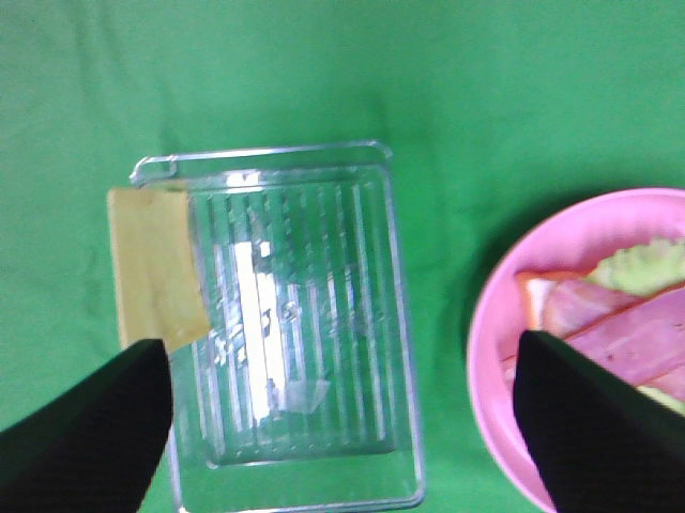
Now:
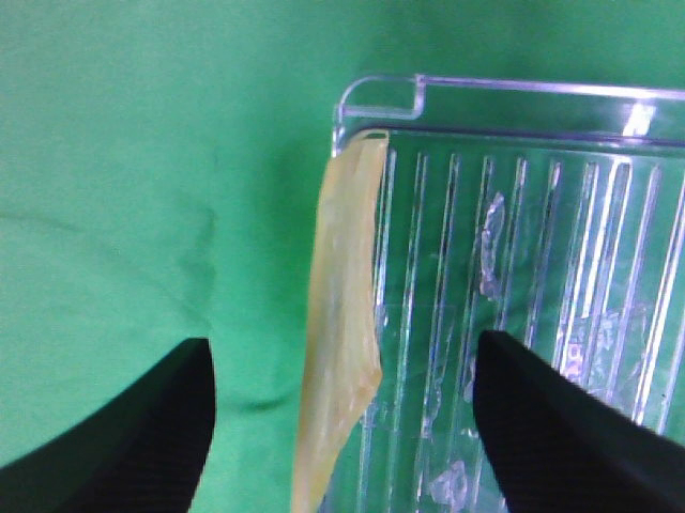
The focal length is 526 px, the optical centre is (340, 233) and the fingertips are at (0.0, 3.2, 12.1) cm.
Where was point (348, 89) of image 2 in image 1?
[136, 165]
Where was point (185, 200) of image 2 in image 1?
[77, 243]
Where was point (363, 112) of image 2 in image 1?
[144, 176]
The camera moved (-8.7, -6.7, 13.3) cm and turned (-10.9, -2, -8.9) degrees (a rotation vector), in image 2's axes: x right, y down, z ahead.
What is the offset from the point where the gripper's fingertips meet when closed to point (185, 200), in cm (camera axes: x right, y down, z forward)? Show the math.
Match in image 1: (77, 243)
Lens distortion: small
Without the rotation = (77, 243) rotated by (10.9, 2, 8.9) degrees = (104, 103)
Shift in y = 103 - 200 = -97 px
Pixels from centre = 103 - 233 = -130 px
Depth = (focal length * move down - pixels from centre * move ahead) / shift = (526 * (-6.7) - (-130) * 13.3) / (-97) = (-3524.2 - (-1729)) / (-97) = -1795.2 / (-97) = 18.5 cm
Right of the camera = (x - centre x) * depth / focal length = (185 - 340) * 18.5 / 526 = -5.5 cm
Down from the camera = (y - centre y) * depth / focal length = (200 - 233) * 18.5 / 526 = -1.2 cm
From the fingertips = (right, down, depth) - fingertips = (-5.5, -1.2, 18.5) - (0.0, 3.2, 12.1) = (-5.5, -4.4, 6.4) cm
Between the fingers? no
